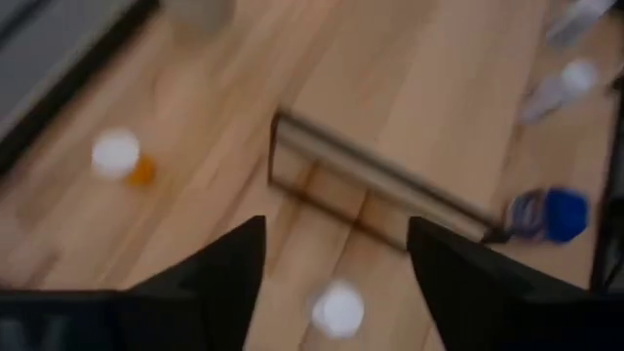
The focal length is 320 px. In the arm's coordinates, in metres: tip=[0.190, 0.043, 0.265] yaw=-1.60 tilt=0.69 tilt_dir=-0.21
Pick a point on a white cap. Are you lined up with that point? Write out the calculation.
White cap: at (115, 154)
Spot straight below the gripper: (289, 269)
Error right in the image ≈ -0.181 m
Error up in the image ≈ 0.106 m
Image right, in the arm's axes = (cos(yaw), sin(yaw)) = (cos(-1.60), sin(-1.60)) = (-0.029, -1.000)
Image up, in the arm's axes = (-sin(yaw), cos(yaw)) = (1.000, -0.029)
Move = error right × image right + error up × image up = -0.181 × (-0.029, -1.000) + 0.106 × (1.000, -0.029) = (0.111, 0.178) m
Goal = tip + move = (0.190, 0.043) + (0.111, 0.178) = (0.301, 0.221) m
Length of the move = √(0.111² + 0.178²) = 0.210 m
Lined up (within 0.02 m)? 0.210 ≥ 0.02, so no
